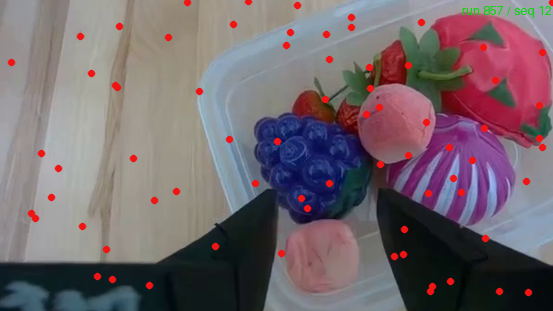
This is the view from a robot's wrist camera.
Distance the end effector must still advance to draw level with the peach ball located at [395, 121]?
around 1.7 cm
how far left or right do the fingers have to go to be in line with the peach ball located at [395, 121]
right by 2.7 cm
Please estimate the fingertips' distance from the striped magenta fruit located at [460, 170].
around 5.5 cm
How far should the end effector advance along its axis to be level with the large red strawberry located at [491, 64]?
around 3.9 cm
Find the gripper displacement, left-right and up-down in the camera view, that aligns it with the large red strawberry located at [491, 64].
right by 7.4 cm / up by 4.5 cm
